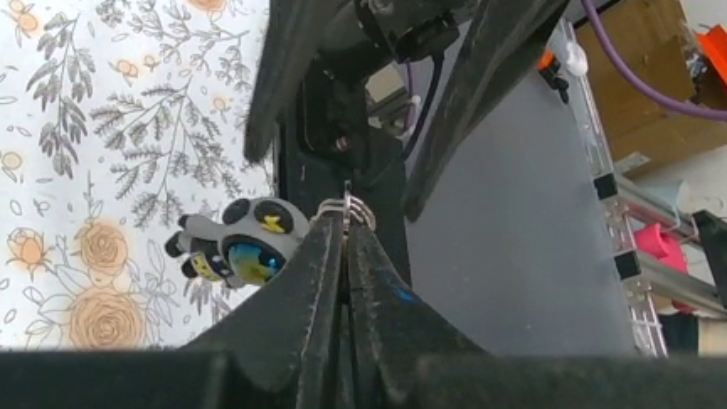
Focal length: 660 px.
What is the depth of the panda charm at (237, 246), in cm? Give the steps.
Real span ≈ 2.4 cm
Edge pixels: (234, 201), (240, 285)
Apparent span = sqrt((240 - 234)^2 + (285 - 201)^2) = 84 px
Depth = focal length * real span / apparent span = 660 * 2.4 / 84 = 18.9 cm
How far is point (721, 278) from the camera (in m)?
0.96
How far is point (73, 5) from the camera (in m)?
0.40
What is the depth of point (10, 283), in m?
0.31
